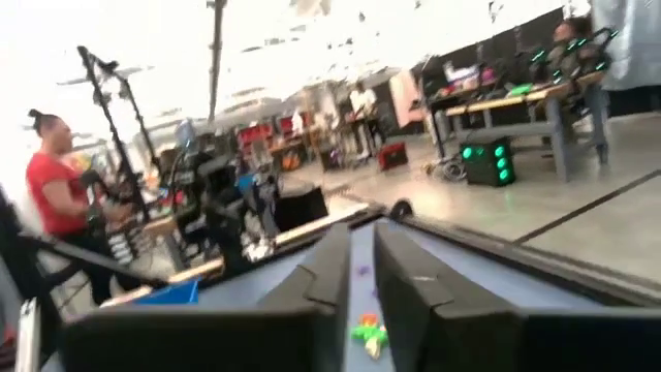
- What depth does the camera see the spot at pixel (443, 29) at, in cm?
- Somewhere near 437.0 cm.
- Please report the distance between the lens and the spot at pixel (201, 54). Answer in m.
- Looks like 4.038 m.
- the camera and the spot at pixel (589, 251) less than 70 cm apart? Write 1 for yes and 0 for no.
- 0
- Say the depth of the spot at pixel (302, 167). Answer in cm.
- Maybe 480.7 cm.
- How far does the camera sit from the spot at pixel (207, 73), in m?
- Close to 4.104 m.
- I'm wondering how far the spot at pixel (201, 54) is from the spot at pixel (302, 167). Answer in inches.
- That's roughly 75.8 in.
